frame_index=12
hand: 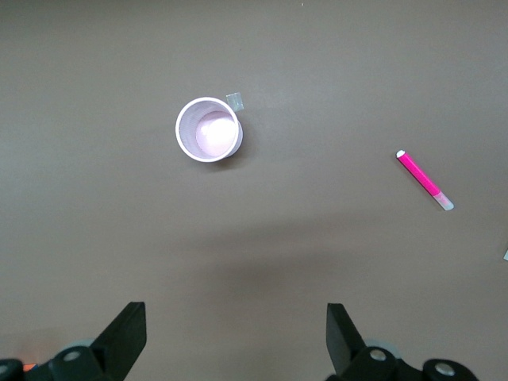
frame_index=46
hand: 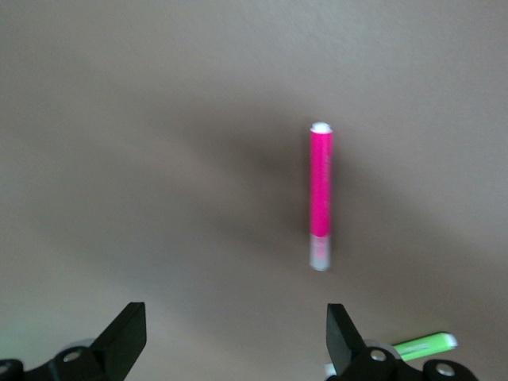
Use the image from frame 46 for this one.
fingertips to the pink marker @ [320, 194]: 127 millimeters.
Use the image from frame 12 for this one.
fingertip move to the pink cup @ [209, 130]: 71 millimeters to the left, 138 millimeters up and 372 millimeters forward.
